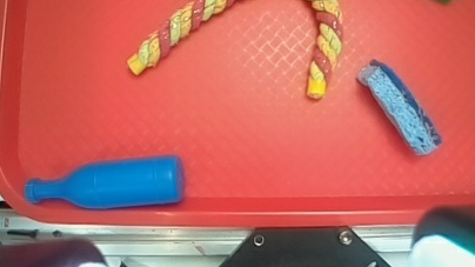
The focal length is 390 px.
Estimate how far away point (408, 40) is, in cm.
29.7
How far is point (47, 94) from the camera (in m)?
0.30
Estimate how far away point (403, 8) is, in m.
0.30
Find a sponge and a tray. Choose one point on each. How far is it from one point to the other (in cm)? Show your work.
Sponge: at (400, 108), depth ≈ 26.6 cm
Tray: at (5, 54), depth ≈ 28.8 cm
Difference in the image plane ≈ 29.7 cm
Depth difference = 28.8 - 26.6 = 2.2 cm
Total distance = sqrt(difference in the image plane^2 + depth difference^2) = sqrt(29.7^2 + 2.2^2) = 29.8 cm
